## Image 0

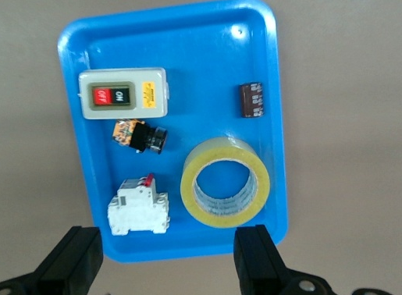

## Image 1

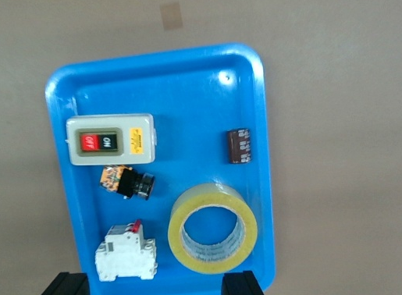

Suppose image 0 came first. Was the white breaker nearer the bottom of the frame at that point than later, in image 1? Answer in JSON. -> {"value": "no"}
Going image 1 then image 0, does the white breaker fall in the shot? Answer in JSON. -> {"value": "no"}
